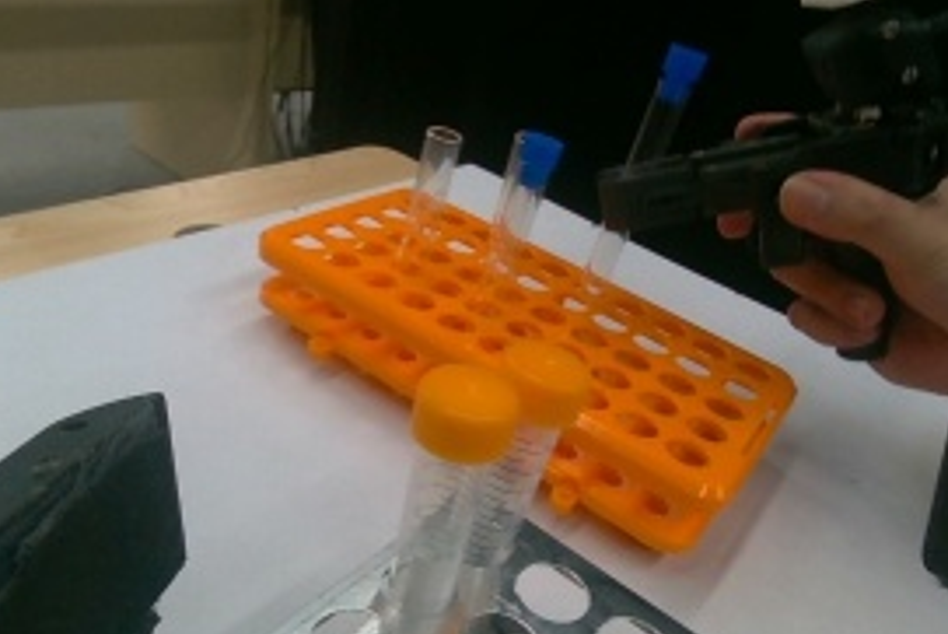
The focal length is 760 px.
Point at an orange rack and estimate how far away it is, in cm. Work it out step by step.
Position in the image: (393, 295)
Endpoints: (264, 231), (744, 476)
Apparent size = sqrt((744 - 264)^2 + (476 - 231)^2) = 539 px
Real size ≈ 24.1 cm
Distance = focal length * real size / apparent size = 760 * 24.1 / 539 = 34.0 cm
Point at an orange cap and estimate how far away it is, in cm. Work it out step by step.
Position in the image: (463, 411)
Endpoints: (414, 415), (515, 415)
Apparent size = 515 - 414 = 101 px
Real size ≈ 2.0 cm
Distance = focal length * real size / apparent size = 760 * 2.0 / 101 = 15.0 cm
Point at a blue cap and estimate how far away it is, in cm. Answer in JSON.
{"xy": [687, 64], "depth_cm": 31.3}
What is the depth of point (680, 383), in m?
0.34
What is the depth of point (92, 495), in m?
0.07
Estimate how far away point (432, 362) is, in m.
0.33
